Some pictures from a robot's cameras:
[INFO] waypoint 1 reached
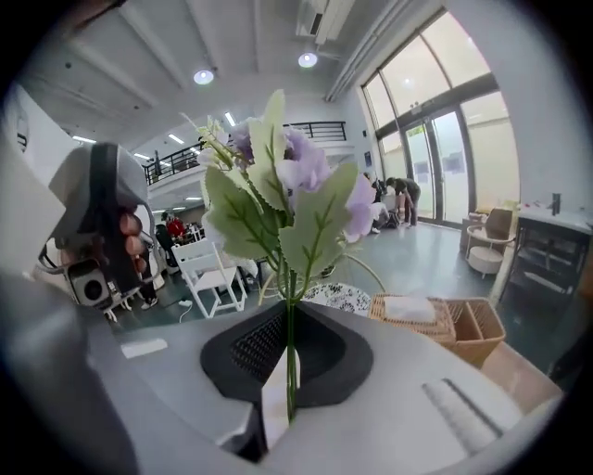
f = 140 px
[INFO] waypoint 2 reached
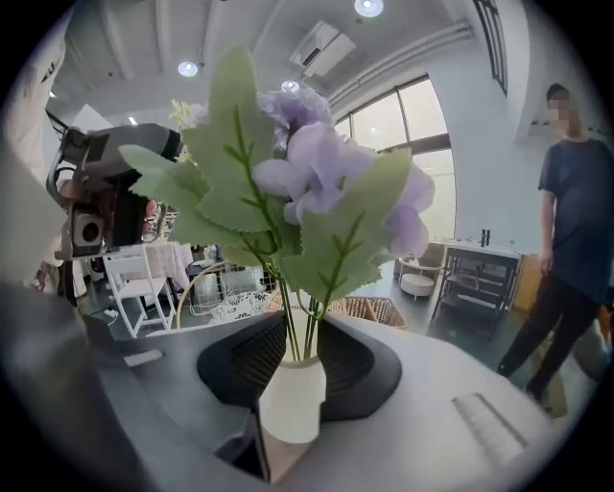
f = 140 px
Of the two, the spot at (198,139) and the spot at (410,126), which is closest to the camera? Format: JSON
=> {"value": "spot at (198,139)"}
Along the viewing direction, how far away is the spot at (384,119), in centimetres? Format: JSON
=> {"value_cm": 262}
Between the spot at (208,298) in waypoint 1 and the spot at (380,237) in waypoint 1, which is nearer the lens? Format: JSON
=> {"value": "spot at (208,298) in waypoint 1"}
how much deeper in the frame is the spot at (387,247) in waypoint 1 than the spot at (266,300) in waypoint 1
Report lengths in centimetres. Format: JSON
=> {"value_cm": 68}
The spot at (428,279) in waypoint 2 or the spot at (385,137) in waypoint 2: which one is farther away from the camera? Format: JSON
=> {"value": "spot at (385,137) in waypoint 2"}
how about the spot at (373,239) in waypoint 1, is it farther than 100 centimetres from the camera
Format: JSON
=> {"value": true}
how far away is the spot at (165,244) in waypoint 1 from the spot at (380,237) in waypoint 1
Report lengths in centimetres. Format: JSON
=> {"value_cm": 389}
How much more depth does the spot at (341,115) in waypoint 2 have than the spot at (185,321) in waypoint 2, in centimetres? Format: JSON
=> {"value_cm": 256}
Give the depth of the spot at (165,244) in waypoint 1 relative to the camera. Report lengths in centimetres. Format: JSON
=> {"value_cm": 184}
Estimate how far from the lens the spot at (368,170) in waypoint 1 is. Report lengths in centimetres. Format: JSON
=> {"value_cm": 372}
